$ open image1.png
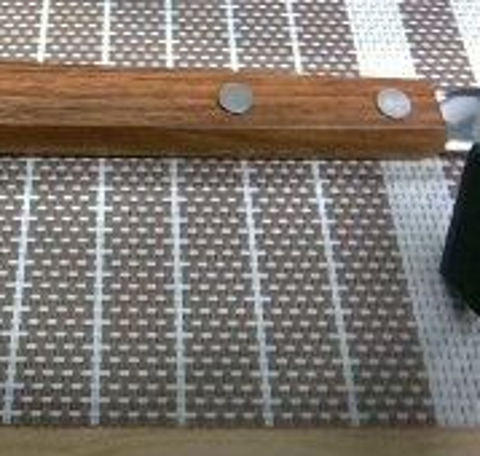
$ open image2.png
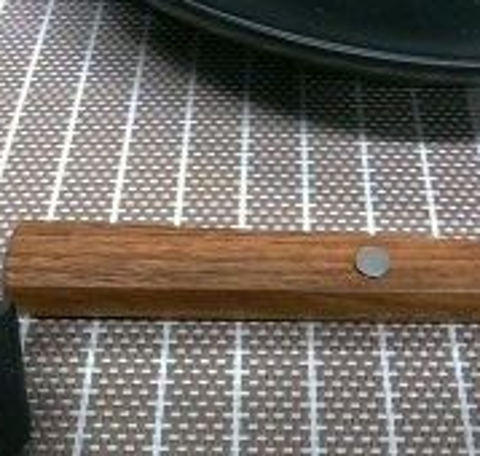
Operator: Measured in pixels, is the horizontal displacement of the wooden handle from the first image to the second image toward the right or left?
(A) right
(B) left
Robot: A
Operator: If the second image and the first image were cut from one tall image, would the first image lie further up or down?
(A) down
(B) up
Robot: A
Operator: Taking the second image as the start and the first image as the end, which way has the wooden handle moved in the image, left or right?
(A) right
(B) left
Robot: B
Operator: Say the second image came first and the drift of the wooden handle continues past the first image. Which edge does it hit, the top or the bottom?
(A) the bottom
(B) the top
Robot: B
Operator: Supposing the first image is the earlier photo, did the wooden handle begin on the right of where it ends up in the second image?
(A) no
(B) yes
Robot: A
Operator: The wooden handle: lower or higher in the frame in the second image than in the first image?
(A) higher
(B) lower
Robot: B
